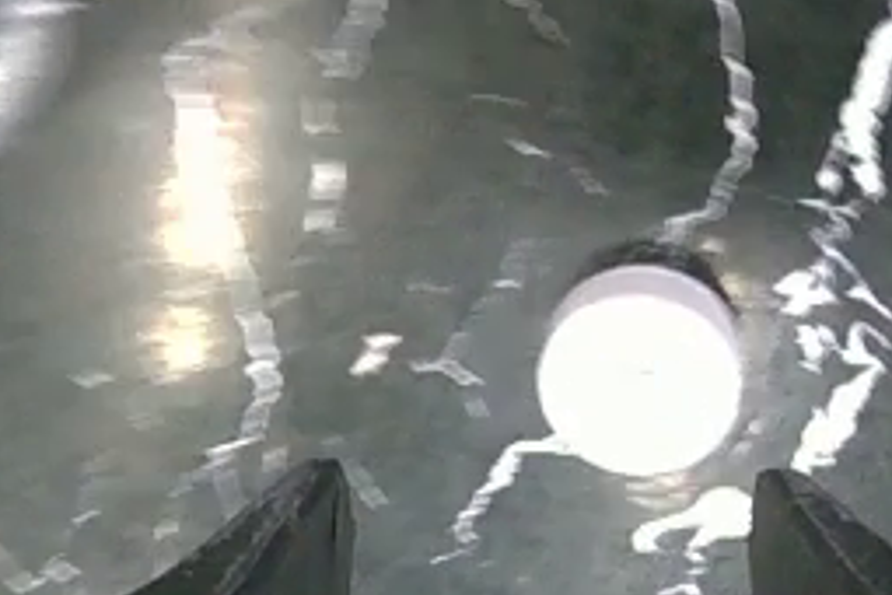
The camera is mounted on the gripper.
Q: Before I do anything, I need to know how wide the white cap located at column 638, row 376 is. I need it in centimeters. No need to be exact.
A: 3 cm
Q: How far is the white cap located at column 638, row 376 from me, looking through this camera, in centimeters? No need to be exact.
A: 21 cm
